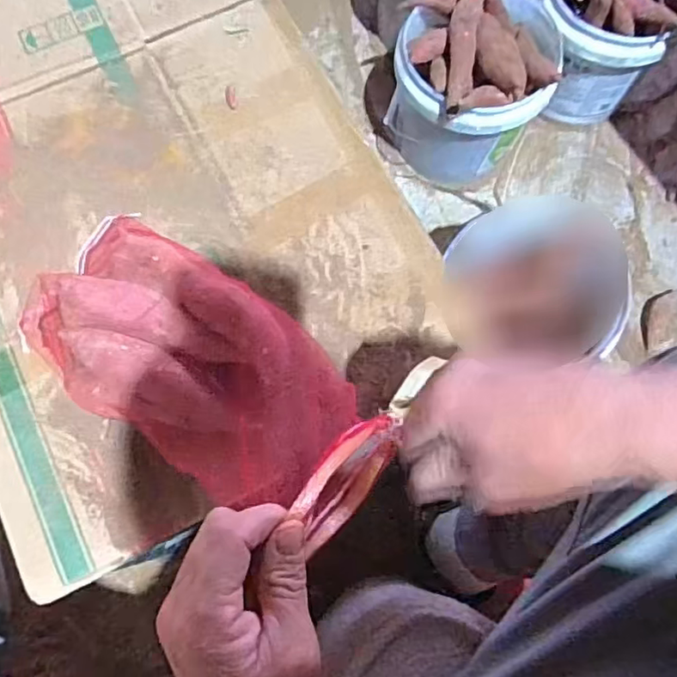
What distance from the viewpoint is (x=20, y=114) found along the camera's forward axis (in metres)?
0.589

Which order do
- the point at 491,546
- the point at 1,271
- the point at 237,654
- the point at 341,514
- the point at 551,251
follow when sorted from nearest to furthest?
1. the point at 237,654
2. the point at 341,514
3. the point at 1,271
4. the point at 491,546
5. the point at 551,251

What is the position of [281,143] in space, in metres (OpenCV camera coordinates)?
(-0.057, -0.191, 0.581)

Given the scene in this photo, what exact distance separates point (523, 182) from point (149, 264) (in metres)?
0.675

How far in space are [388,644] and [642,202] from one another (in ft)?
2.503

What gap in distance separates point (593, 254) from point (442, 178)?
329 millimetres

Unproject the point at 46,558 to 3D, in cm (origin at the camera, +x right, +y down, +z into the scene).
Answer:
(-23.5, 17.7, 46.6)

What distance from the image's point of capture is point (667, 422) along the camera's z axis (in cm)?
25.4

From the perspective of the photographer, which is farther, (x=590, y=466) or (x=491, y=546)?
(x=491, y=546)

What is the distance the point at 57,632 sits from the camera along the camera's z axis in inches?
28.88

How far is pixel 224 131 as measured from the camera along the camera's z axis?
584 millimetres

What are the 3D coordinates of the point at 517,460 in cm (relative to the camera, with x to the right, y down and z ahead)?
(8.5, 5.8, 28.7)

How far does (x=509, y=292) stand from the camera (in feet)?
2.429

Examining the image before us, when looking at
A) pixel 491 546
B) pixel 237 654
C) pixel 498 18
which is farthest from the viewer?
pixel 498 18

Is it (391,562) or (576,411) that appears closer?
(576,411)

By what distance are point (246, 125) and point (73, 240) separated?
20.0 centimetres

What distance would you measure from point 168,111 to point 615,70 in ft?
2.010

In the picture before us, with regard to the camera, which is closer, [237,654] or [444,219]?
[237,654]

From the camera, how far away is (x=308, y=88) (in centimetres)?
59.6

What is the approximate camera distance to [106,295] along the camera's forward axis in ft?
1.487

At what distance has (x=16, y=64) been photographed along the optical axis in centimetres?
60.3

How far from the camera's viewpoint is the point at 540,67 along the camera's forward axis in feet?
2.462

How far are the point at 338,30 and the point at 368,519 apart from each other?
2.638ft
